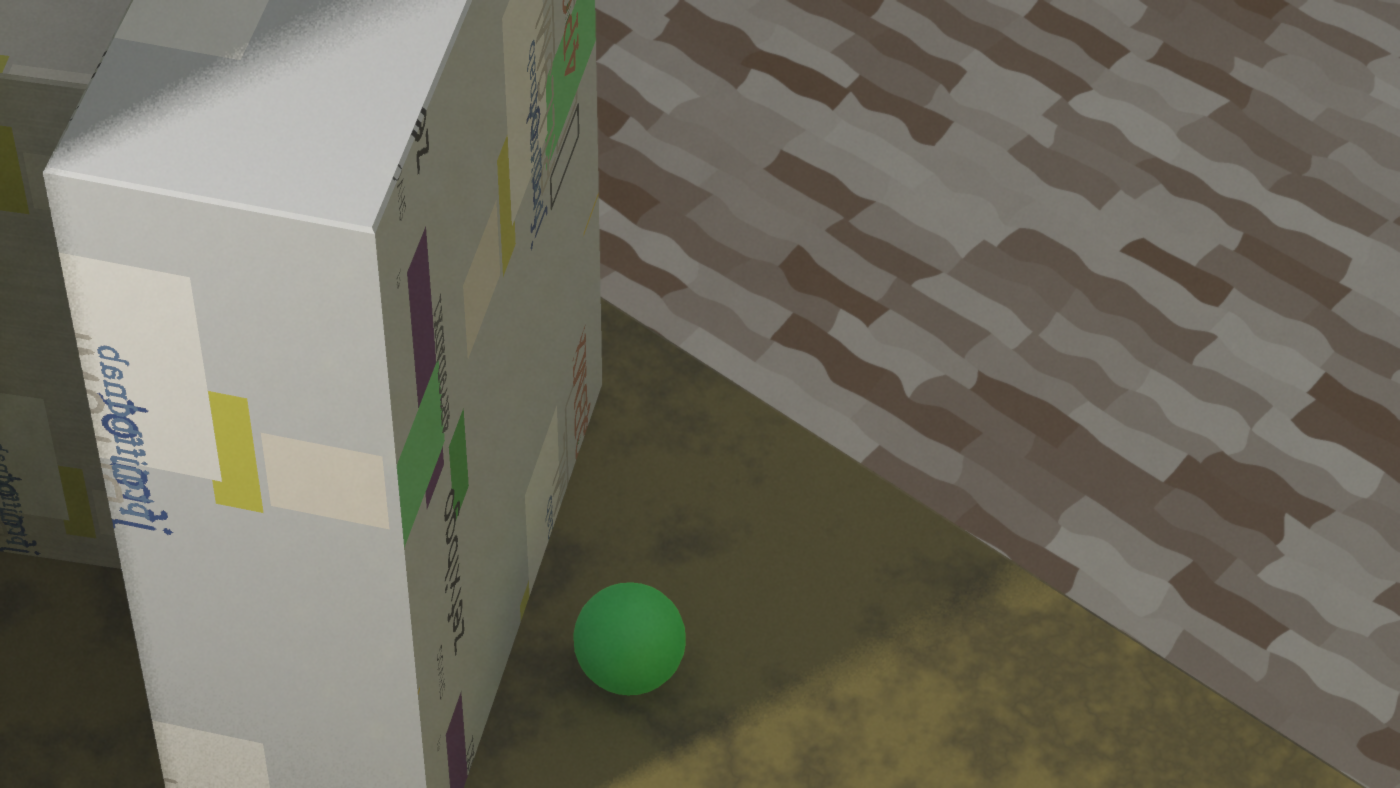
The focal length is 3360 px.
> checking depth order, the spot at <604, 94> or the ball at <629, 638> nearer the camera? Answer in JSON.
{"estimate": "ball at <629, 638>"}
> How much distance lies between the ball at <629, 638> and the spot at <603, 102>, point to point? Measure in meters. Answer in JSON.
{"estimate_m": 1.5}
> Could you estimate how far the spot at <270, 570> is from the camera? Measure in meters. Answer in JSON.
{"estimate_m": 0.7}
